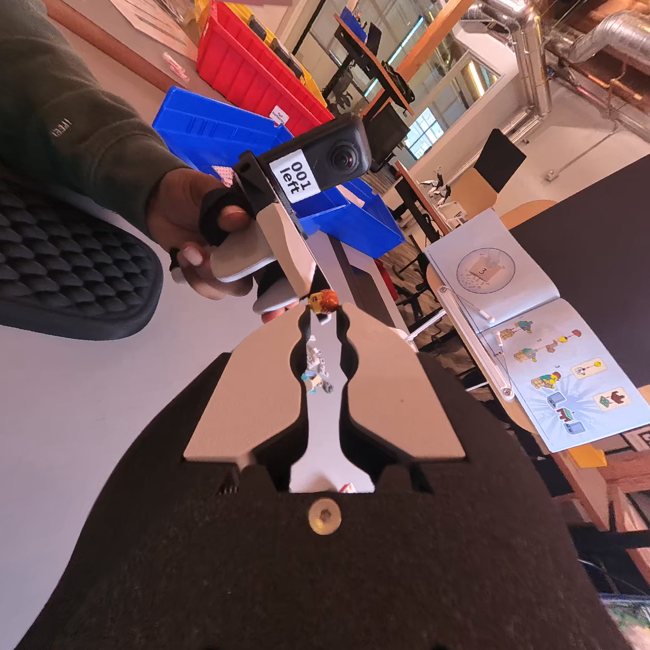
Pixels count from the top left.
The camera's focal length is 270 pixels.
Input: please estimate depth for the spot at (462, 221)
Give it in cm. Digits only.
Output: 198.5
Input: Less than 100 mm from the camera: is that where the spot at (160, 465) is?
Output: yes
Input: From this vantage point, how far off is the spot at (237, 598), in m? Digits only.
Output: 0.041
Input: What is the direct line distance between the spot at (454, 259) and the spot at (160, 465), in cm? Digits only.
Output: 52.5
